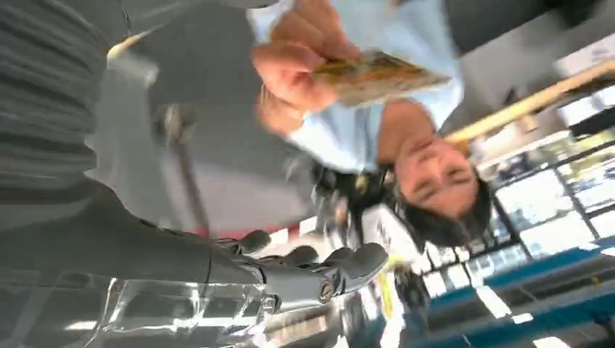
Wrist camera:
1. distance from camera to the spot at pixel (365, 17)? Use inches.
Around 27.7 inches.
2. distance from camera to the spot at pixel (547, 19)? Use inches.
Around 78.5 inches.
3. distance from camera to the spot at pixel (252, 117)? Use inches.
Around 76.4 inches.
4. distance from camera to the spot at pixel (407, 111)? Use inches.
Around 27.4 inches.
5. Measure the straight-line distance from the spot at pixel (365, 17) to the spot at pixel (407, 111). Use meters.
My estimate is 0.232 meters.
